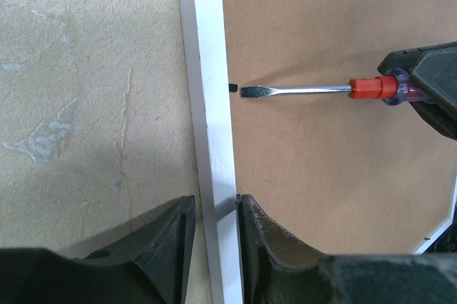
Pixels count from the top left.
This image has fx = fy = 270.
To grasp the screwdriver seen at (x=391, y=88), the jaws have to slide right.
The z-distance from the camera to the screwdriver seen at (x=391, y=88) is 5.6 inches.
